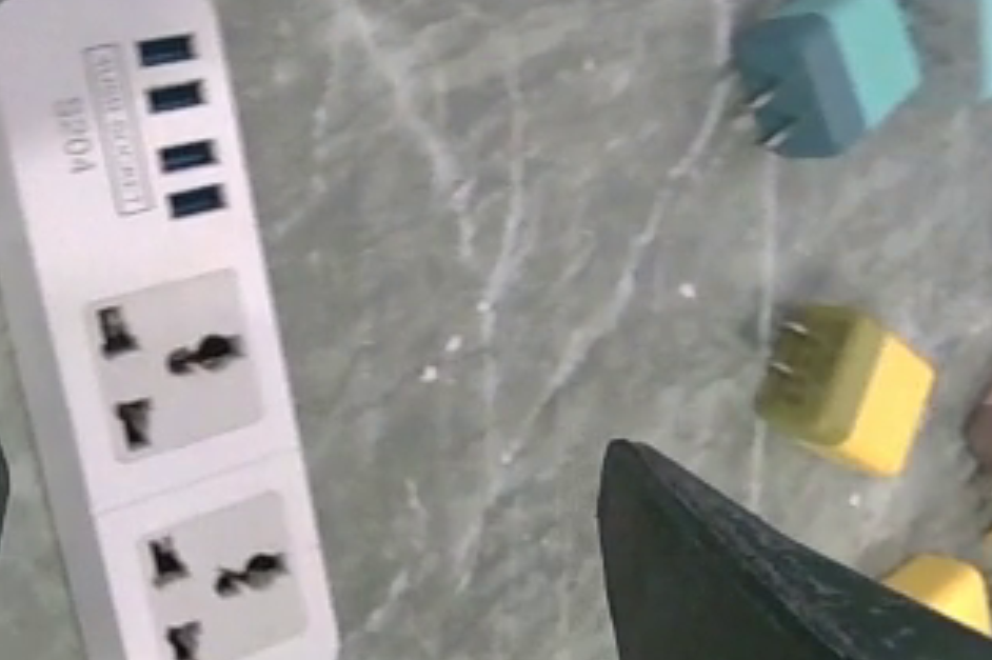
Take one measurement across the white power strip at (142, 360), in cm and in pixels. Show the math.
Actual span: about 5.4 cm
Opposite edges: (23, 385), (277, 333)
Span in pixels = sqrt((277 - 23)^2 + (385 - 333)^2) = 259 px
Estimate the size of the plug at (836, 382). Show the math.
Actual span: about 5.1 cm
Opposite edges: (771, 359), (923, 413)
Span in pixels = sqrt((923 - 771)^2 + (413 - 359)^2) = 161 px
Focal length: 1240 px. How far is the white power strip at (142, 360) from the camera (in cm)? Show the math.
Depth = focal length * actual span / span in pixels = 1240 * 5.4 / 259 = 25.9 cm
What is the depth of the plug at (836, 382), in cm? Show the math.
Depth = focal length * actual span / span in pixels = 1240 * 5.1 / 161 = 39.3 cm
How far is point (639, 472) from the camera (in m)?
0.14
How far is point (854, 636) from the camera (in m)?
0.09
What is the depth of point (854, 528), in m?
0.41
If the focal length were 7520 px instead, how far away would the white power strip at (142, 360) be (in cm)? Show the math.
Depth = focal length * actual span / span in pixels = 7520 * 5.4 / 259 = 156.8 cm
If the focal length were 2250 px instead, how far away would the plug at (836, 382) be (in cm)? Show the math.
Depth = focal length * actual span / span in pixels = 2250 * 5.1 / 161 = 71.3 cm
